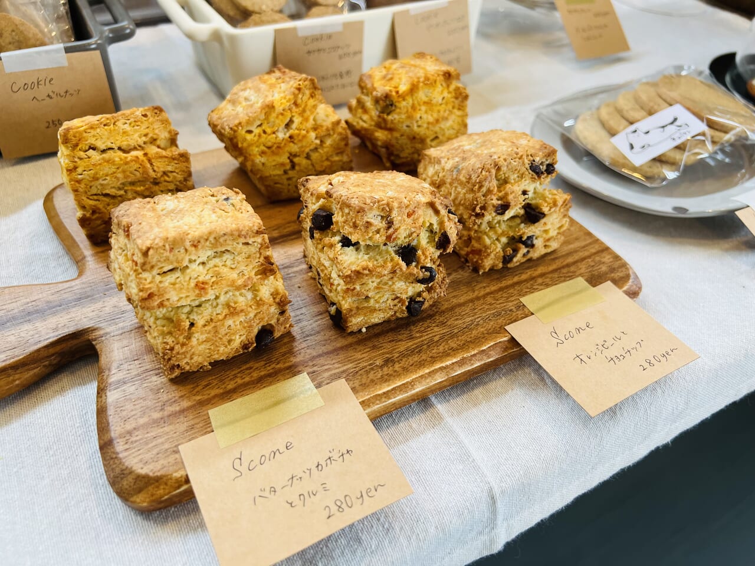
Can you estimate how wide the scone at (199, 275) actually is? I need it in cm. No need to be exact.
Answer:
6 centimeters
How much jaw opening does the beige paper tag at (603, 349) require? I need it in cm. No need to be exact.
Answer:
6 centimeters
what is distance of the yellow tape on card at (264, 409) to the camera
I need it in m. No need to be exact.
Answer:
0.30 meters
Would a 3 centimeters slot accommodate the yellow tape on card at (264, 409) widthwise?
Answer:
Yes
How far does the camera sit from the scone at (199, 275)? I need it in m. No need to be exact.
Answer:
0.30 meters
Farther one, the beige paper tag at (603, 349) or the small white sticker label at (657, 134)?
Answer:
The small white sticker label
